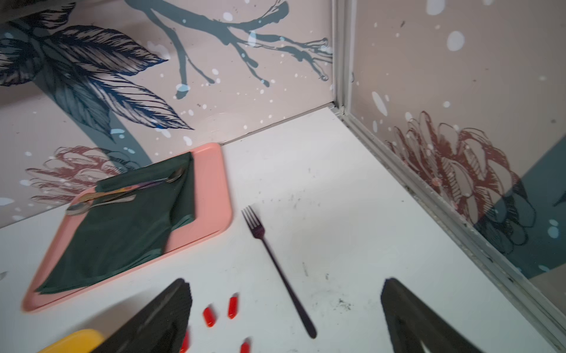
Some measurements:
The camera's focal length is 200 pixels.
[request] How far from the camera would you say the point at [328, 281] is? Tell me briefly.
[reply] 294 millimetres or so.
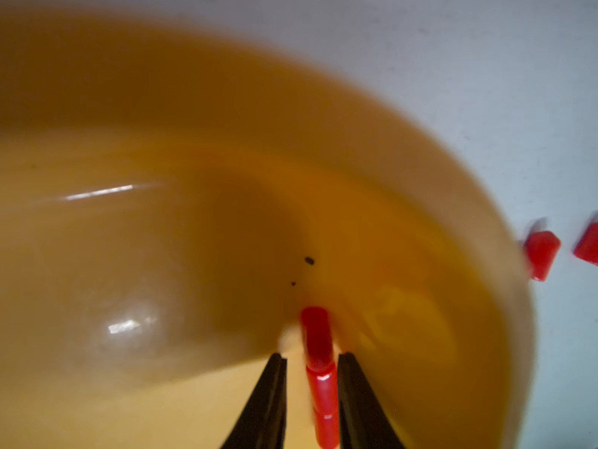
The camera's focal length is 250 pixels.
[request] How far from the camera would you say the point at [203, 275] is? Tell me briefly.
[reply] 81 millimetres or so.
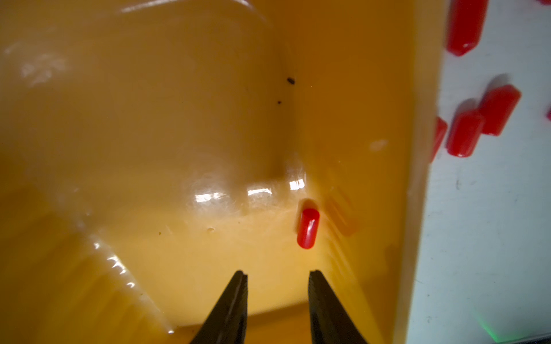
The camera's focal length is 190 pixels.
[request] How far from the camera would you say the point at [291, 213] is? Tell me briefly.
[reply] 123 millimetres or so.
